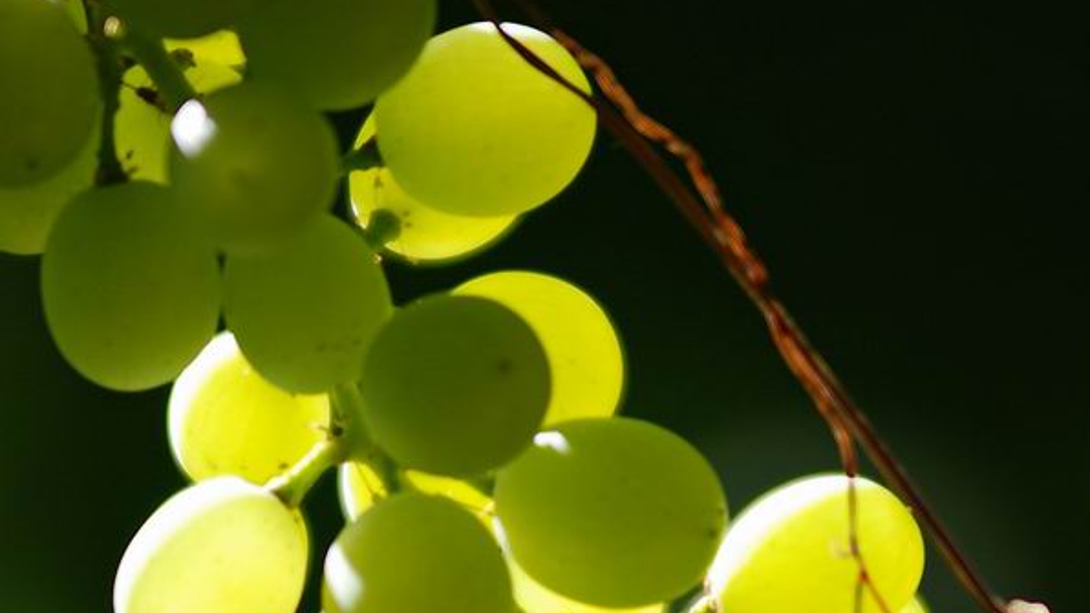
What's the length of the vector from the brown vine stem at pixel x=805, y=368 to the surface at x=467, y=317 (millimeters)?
28mm
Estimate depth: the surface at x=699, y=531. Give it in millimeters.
256mm
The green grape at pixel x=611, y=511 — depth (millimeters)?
251mm
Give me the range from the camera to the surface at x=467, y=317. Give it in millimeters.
247mm
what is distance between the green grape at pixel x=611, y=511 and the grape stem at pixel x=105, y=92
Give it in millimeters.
55mm
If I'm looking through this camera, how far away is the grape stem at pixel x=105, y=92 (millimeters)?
255mm
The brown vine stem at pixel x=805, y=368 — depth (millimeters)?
251mm
